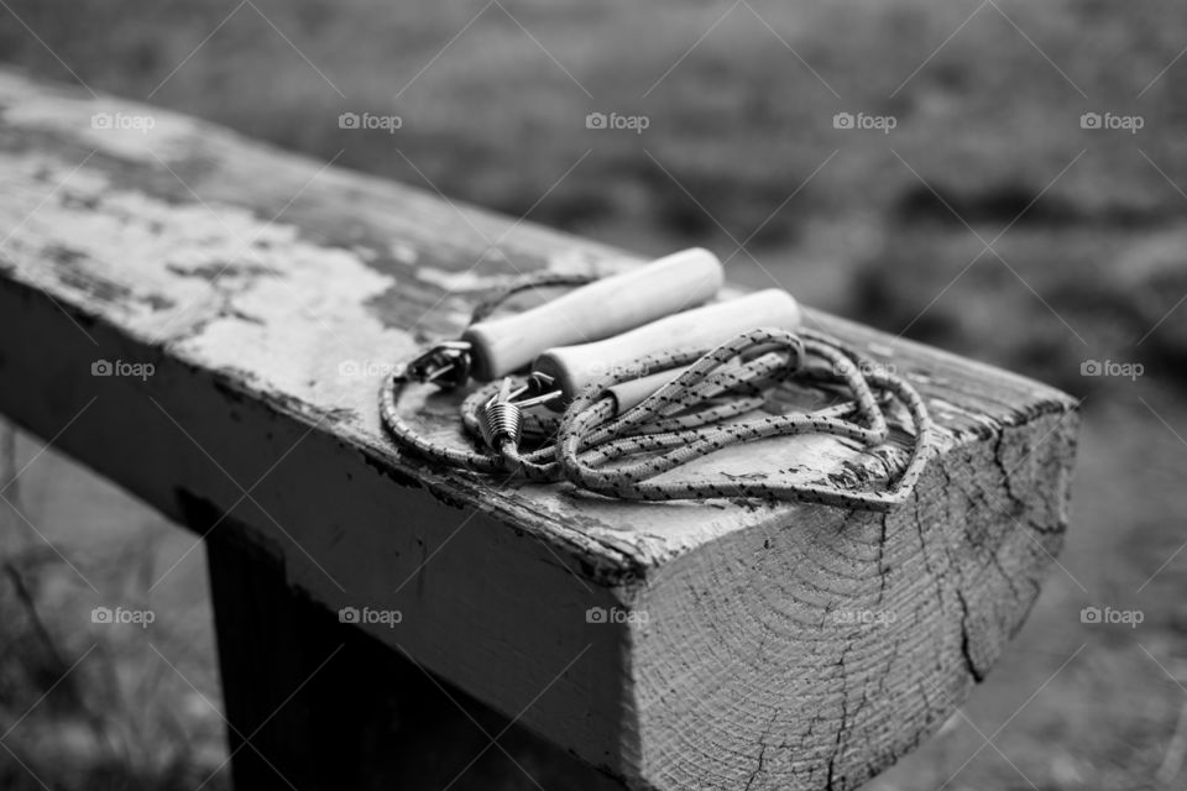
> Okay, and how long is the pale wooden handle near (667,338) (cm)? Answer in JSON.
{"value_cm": 12.7}
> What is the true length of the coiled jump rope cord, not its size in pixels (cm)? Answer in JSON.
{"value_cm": 23.6}
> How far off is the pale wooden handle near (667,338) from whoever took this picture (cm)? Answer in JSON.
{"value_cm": 86.7}
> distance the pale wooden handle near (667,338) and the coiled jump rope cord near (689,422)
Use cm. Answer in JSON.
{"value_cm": 5.8}
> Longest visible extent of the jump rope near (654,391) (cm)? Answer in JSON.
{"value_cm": 24.3}
